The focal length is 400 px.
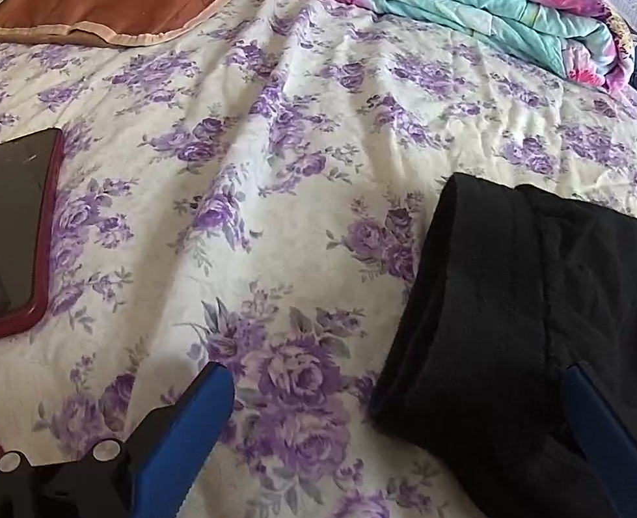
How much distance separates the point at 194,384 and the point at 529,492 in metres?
0.10

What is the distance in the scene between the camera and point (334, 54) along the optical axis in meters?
0.30

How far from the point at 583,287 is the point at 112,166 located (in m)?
0.24

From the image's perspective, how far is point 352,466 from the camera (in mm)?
113

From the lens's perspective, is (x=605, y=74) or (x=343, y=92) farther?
(x=605, y=74)

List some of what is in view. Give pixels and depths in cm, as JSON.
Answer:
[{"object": "bedspread", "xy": [243, 193], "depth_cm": 18.0}]

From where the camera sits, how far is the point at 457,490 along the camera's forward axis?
0.11 meters

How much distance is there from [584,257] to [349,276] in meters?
0.10

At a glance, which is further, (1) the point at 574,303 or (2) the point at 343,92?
(2) the point at 343,92

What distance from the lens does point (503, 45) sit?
376 millimetres

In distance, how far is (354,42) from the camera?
32.9cm

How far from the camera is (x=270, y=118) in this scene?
0.709 ft

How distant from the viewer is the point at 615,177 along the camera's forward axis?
0.24 meters

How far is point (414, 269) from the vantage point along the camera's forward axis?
170 millimetres

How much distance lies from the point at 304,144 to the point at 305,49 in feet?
0.45

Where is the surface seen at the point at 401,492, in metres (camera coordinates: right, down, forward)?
(0.023, 0.073, 0.109)

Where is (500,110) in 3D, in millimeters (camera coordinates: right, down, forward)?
(138, -118, 275)

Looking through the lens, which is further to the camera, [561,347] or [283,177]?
[283,177]
